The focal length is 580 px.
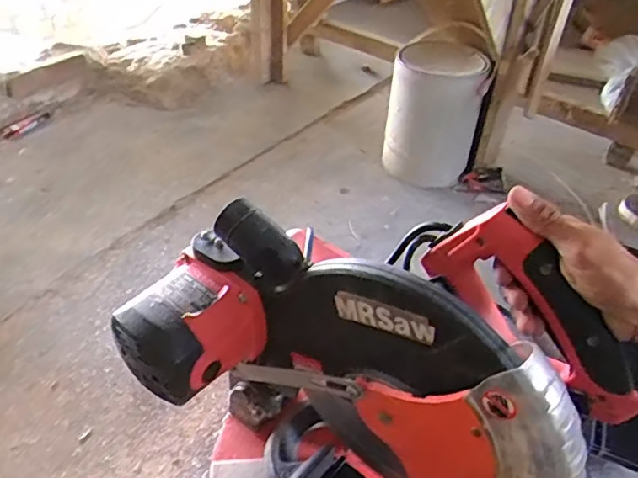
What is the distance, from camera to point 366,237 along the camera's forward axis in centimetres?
101.3

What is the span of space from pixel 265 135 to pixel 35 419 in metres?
0.746

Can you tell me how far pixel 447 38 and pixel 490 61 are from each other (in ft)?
0.343

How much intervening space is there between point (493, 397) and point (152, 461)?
1.490ft

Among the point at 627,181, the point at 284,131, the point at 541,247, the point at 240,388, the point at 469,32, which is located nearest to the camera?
the point at 541,247

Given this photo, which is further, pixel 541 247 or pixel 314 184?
pixel 314 184

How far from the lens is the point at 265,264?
50.2cm

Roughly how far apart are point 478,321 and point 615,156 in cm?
93.1

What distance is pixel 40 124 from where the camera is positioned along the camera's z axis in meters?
1.203

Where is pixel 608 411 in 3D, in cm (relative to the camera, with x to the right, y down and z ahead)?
(22.8, 13.6, 45.3)

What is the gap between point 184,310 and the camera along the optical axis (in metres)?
0.502

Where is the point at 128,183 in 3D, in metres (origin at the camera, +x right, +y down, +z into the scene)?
(-0.361, -0.106, 1.090)

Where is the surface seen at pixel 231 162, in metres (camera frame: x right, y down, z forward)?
(-0.178, -0.154, 1.165)

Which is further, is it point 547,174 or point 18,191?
point 547,174

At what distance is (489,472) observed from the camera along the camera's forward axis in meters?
0.424

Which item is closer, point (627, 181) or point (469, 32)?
point (469, 32)

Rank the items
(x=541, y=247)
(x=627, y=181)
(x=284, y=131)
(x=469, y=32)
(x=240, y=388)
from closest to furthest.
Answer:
1. (x=541, y=247)
2. (x=240, y=388)
3. (x=469, y=32)
4. (x=627, y=181)
5. (x=284, y=131)

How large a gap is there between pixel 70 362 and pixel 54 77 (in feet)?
2.382

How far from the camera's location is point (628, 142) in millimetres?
1122

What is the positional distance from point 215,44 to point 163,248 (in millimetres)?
682

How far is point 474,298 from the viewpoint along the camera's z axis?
499mm

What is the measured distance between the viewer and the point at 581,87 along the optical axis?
4.475 feet

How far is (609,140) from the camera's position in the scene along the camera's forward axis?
1143 millimetres
